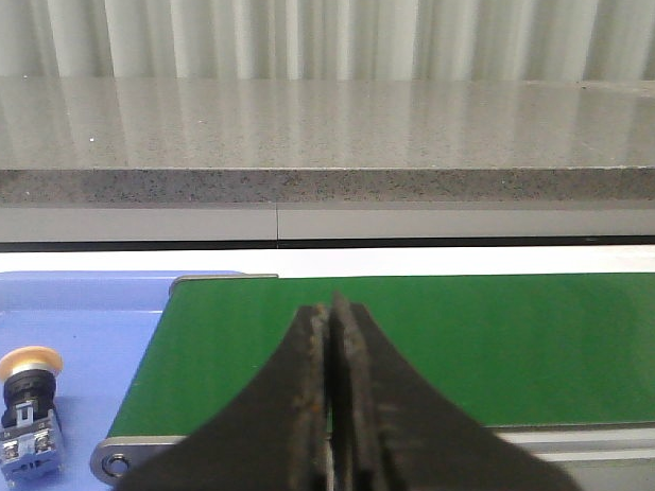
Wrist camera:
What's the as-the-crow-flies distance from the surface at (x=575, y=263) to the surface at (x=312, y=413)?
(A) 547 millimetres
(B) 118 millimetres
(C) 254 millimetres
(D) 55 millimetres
A
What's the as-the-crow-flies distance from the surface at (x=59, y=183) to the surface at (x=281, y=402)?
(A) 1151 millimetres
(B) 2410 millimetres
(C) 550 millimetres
C
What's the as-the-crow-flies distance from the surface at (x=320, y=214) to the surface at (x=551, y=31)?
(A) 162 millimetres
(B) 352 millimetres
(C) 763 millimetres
C
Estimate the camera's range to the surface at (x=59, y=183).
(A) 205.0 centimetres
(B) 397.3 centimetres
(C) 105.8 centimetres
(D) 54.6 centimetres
D
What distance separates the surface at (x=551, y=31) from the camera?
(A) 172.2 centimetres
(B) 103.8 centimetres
B
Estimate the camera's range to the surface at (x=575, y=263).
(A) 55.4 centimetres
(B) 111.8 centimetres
A
